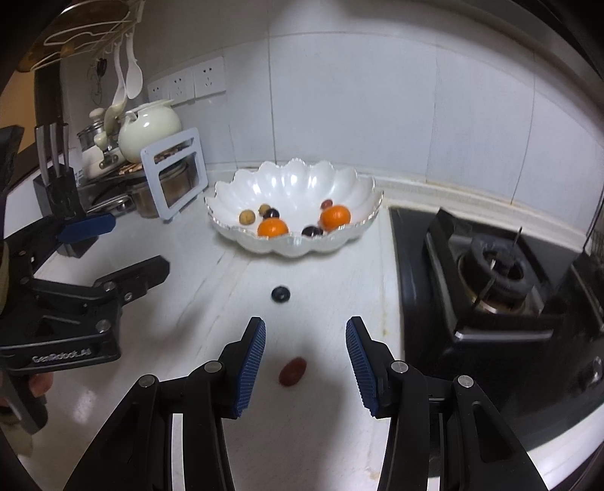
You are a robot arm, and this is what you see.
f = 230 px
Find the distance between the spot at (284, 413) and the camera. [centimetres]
17 cm
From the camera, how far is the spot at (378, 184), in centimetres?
47 cm
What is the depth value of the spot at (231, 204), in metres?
0.39 m
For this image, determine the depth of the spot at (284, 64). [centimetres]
34 cm
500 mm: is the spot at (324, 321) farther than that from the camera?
Nope
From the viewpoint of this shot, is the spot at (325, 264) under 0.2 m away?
Nope
